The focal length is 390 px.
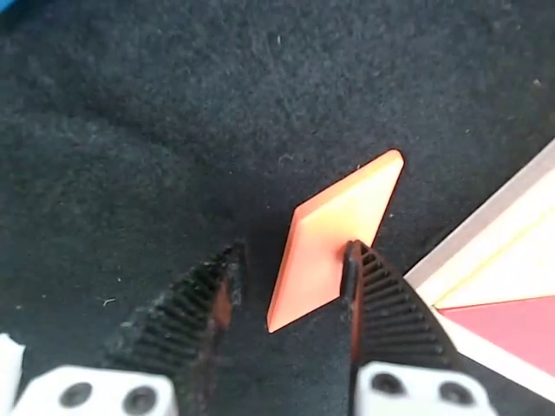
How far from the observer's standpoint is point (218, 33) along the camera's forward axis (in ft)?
0.32

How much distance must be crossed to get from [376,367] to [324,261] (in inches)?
2.09

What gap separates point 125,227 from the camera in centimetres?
12.6

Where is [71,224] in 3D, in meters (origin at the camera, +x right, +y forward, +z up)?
(-0.064, 0.125, -0.007)

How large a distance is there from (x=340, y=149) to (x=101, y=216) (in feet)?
0.25

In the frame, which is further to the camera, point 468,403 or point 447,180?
point 447,180

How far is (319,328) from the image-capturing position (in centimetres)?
15.0

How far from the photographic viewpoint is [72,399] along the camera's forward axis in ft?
0.24

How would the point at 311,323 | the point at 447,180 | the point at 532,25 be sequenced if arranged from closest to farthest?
the point at 532,25 < the point at 447,180 < the point at 311,323

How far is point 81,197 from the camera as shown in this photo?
118 mm

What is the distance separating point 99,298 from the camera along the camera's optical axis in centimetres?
14.2

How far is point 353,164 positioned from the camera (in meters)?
0.12

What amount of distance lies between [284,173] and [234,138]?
0.060 feet

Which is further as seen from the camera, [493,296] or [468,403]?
[493,296]

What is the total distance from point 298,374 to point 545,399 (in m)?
0.11

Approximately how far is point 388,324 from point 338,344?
6.8 centimetres

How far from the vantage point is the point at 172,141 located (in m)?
0.11

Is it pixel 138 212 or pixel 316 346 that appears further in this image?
pixel 316 346

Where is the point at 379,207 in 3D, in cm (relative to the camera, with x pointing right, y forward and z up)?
(3.2, 11.9, -0.2)

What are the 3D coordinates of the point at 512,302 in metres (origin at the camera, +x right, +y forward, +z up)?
(0.081, 0.134, -0.034)

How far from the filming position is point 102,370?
78 mm

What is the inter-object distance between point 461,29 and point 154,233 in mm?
104

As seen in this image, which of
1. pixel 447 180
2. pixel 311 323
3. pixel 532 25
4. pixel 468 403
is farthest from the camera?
pixel 311 323
